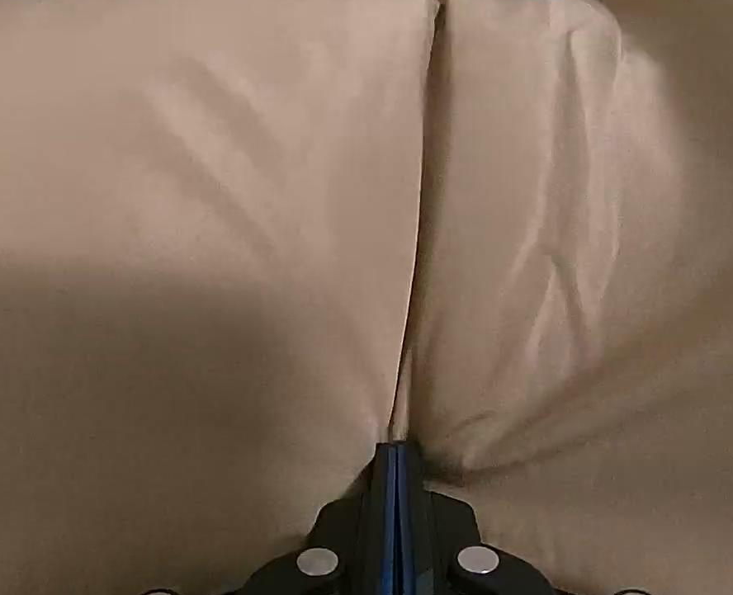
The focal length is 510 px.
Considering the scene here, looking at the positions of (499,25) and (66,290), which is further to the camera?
(499,25)

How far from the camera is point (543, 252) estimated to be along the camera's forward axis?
0.390 ft

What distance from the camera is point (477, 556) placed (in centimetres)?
7.2

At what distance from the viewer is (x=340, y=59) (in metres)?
0.121

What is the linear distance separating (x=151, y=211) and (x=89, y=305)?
2.4 cm

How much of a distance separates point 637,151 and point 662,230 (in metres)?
0.024

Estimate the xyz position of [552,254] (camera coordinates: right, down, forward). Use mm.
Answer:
(46, -11, 119)

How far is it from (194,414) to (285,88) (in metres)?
0.079

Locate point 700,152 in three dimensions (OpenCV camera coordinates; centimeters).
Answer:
(9.3, -4.3, 11.7)

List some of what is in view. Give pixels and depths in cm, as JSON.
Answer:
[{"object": "tan padded jacket", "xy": [144, 236], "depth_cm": 10.2}]

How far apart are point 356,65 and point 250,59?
0.027m

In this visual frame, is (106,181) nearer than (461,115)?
Yes

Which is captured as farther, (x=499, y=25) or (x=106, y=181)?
(x=499, y=25)

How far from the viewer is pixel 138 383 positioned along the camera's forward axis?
3.76 inches

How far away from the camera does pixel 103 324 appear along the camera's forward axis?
96mm

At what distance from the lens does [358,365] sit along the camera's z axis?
11.1 cm

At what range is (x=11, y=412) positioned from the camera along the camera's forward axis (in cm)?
8.7

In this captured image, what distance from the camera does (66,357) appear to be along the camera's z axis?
0.093m
